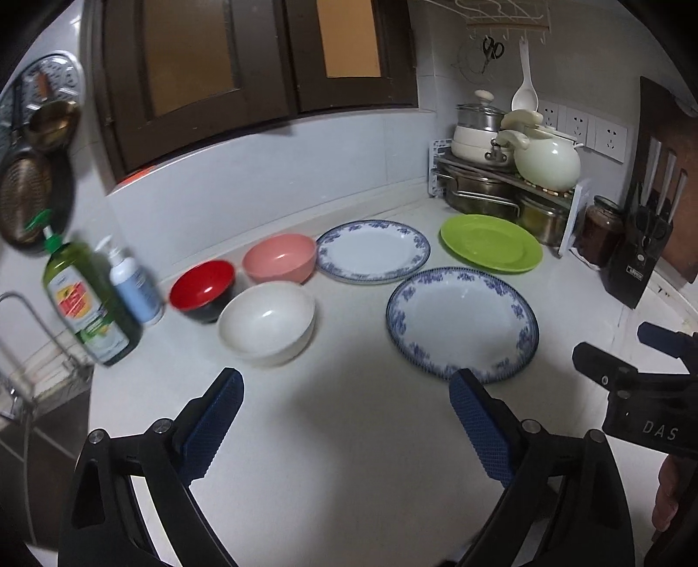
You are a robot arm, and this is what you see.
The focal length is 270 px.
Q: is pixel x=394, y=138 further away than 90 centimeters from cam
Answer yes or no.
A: No.
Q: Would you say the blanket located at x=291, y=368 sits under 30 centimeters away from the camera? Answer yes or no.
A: I can't tell, because I don't see any blanket.
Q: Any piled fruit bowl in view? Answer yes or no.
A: No.
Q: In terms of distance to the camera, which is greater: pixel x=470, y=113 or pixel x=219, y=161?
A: Pixel x=470, y=113.
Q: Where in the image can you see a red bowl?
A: x=203, y=290
